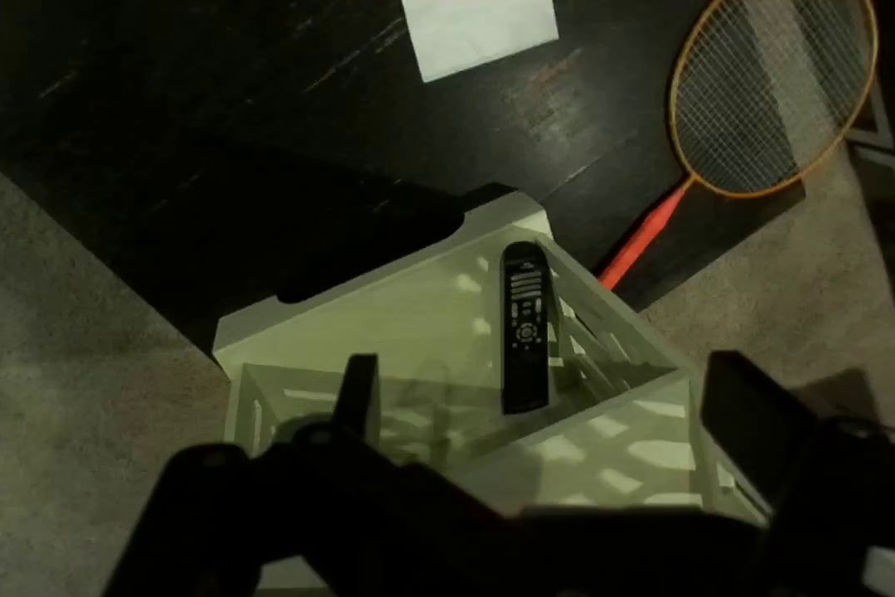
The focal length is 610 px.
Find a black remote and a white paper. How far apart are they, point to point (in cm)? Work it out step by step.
Black remote: at (527, 272), depth ~ 69.3 cm
White paper: at (468, 31), depth ~ 68.8 cm
Offset across the image ~ 28.0 cm
Depth offset = 69.3 - 68.8 = 0.5 cm
Total distance = sqrt(offset across the image**2 + depth offset**2) = sqrt(28.0**2 + 0.5**2) = 28.0 cm
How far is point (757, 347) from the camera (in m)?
1.355
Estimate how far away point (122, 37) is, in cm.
61.9
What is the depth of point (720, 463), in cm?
44.2
